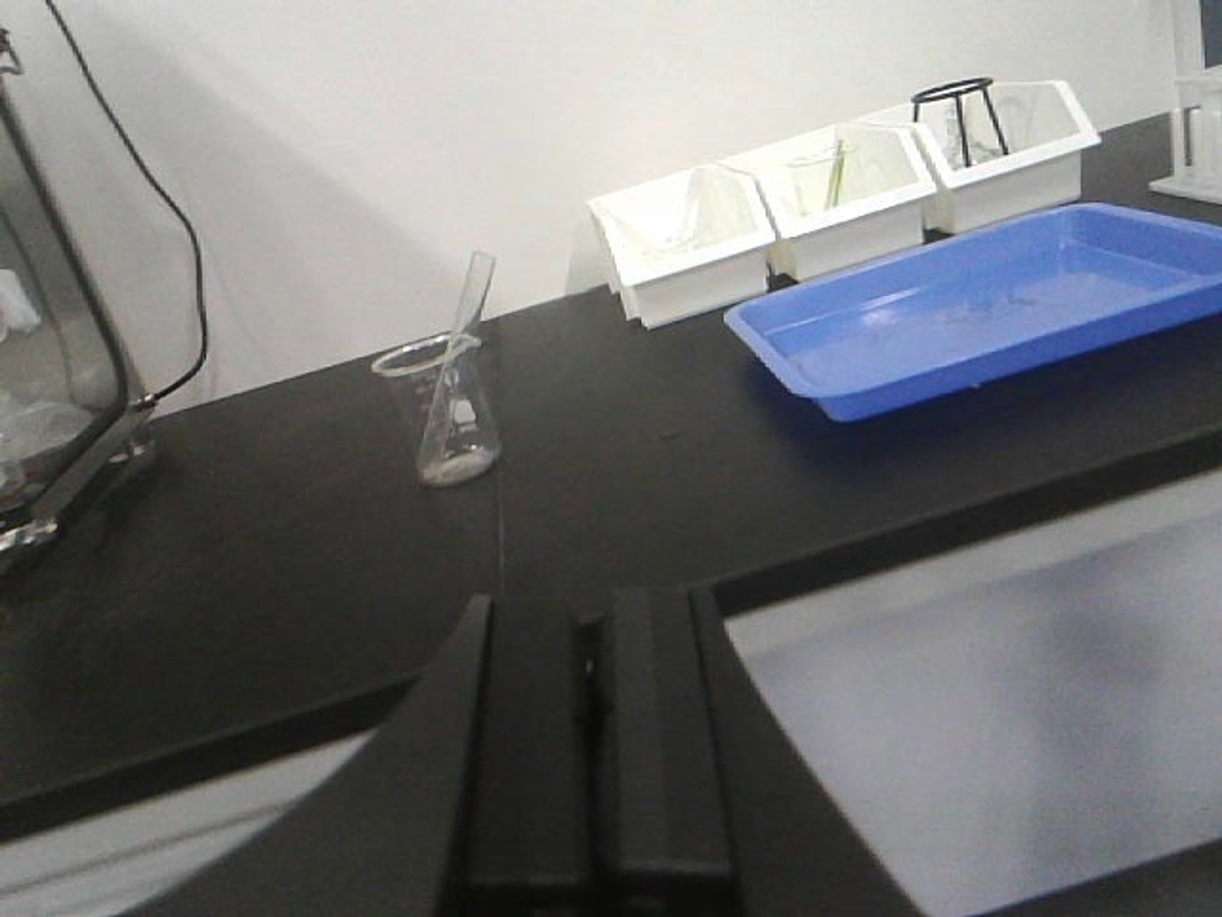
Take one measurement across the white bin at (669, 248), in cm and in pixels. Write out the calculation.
Real size ≈ 15.8 cm
Opposite edges: (608, 267), (765, 219)
Size in the image = √((765 − 608)² + (267 − 219)²) = 164 px
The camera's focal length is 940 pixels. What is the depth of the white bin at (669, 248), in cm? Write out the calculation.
Depth = focal length × real size / size in the image = 940 × 15.8 / 164 = 90.6 cm
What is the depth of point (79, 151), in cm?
109.1
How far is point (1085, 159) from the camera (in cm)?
107.7
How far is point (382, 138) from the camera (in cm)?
111.8
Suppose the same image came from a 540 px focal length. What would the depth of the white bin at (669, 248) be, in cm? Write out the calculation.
Depth = focal length × real size / size in the image = 540 × 15.8 / 164 = 52.0 cm
